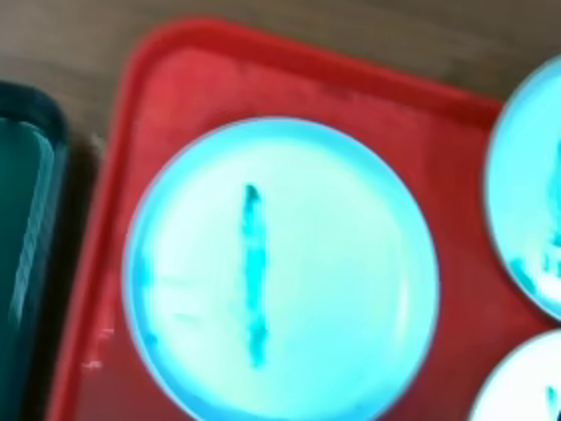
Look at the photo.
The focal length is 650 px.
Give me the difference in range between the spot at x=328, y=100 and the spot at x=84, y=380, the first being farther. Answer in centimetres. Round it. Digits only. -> 7
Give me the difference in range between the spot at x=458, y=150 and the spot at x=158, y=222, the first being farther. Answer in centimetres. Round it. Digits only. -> 8
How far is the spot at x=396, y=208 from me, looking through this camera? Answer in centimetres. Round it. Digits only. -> 40
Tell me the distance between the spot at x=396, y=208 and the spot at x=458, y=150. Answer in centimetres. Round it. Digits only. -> 7
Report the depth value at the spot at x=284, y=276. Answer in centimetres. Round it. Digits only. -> 38
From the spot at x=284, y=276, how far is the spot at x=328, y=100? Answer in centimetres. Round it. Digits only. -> 12
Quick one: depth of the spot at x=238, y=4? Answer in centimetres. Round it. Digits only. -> 41
